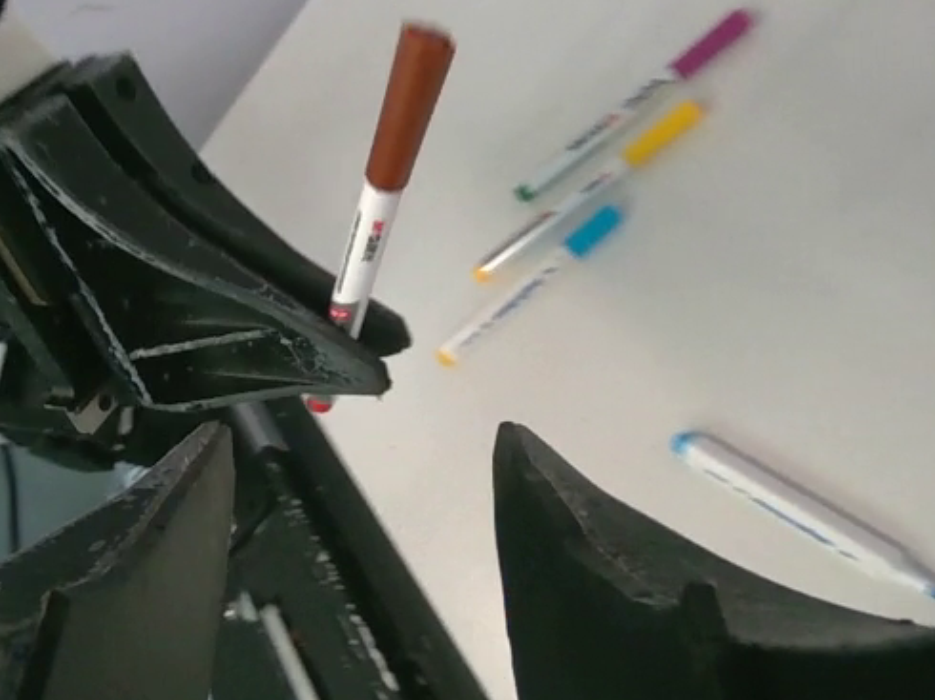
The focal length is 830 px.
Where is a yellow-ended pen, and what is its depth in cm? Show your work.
Pixel: (684, 115)
Endpoints: (477, 279), (699, 104)
Apparent span = sqrt((699 - 477)^2 + (279 - 104)^2) = 283 px
Real span ≈ 14.2 cm
Depth = focal length * real span / apparent span = 830 * 14.2 / 283 = 41.6 cm
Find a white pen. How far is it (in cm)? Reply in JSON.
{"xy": [802, 510], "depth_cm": 31.7}
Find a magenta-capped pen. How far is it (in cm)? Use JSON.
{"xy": [733, 27], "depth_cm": 39.9}
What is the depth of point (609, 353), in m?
0.397
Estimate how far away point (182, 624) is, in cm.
9.8
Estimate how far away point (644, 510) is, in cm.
36.2
